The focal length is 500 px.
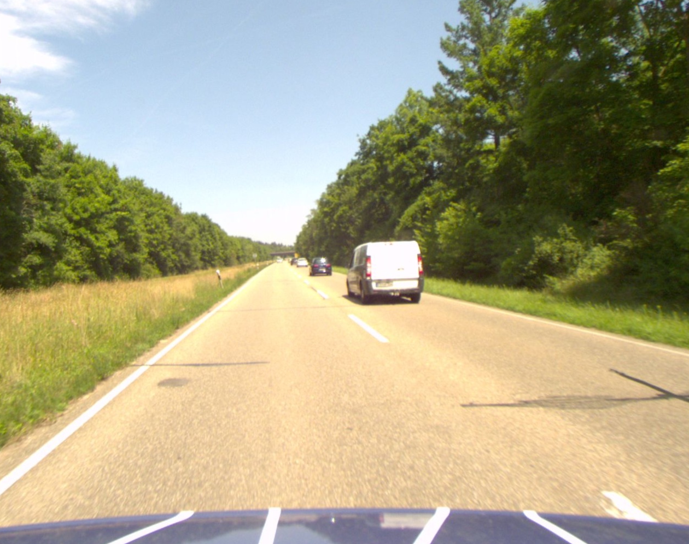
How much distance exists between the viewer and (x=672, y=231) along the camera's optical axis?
13.1m

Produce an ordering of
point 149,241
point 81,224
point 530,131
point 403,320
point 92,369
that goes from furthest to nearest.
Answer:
point 149,241 → point 81,224 → point 530,131 → point 403,320 → point 92,369

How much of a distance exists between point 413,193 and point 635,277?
27216 mm

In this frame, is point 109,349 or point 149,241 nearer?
point 109,349

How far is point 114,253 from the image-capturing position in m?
48.1

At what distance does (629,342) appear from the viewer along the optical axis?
29.7 ft

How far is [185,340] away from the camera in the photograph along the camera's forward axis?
995 centimetres

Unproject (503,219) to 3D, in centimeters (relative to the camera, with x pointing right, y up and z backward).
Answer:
(713, 248, -2463)

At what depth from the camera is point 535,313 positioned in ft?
40.1

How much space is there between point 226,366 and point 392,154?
43.6 meters

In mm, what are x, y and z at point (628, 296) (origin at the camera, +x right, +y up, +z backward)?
(7893, -699, -15624)

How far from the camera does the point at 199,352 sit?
8663 mm

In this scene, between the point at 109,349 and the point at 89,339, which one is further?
the point at 89,339

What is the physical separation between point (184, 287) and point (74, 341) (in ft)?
43.9

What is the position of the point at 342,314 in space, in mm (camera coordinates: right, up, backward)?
(-205, -1182, -14137)

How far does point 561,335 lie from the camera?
10.1m

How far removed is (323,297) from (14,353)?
43.5ft

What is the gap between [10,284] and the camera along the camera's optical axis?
1002 inches

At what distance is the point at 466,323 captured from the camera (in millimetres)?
11955

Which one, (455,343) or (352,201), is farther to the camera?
(352,201)

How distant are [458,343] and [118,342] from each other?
22.3 feet

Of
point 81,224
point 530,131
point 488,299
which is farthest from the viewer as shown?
point 81,224

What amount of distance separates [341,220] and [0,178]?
53799mm
